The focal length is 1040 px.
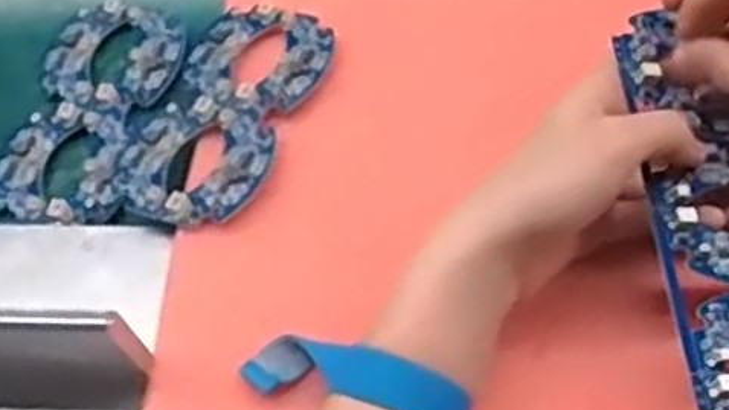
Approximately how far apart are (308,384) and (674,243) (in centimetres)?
15.4

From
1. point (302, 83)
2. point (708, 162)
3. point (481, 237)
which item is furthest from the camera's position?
point (302, 83)

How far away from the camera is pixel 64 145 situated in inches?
20.50

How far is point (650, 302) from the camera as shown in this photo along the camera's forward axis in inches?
16.20

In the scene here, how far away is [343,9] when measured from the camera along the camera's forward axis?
520mm

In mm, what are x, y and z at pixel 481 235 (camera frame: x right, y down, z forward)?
(41, 11, 365)

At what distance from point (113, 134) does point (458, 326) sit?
0.213m

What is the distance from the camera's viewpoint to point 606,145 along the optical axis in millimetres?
368

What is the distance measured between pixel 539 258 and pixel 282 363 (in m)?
0.109

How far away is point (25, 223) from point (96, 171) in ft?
0.126

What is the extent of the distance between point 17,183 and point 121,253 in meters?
0.066

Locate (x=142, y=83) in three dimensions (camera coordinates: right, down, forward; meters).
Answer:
(-0.104, -0.057, 0.526)

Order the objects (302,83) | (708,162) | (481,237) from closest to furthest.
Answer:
(481,237)
(708,162)
(302,83)

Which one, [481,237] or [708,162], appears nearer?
[481,237]

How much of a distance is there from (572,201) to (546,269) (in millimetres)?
36

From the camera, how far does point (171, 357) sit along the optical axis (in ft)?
1.411

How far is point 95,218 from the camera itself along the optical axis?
0.490m

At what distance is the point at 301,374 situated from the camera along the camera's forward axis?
1.350 feet

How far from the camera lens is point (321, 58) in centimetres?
50.4

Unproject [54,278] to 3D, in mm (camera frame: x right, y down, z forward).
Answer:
(-133, 33, 479)

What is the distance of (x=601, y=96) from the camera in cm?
40.2

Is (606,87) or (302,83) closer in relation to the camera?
(606,87)
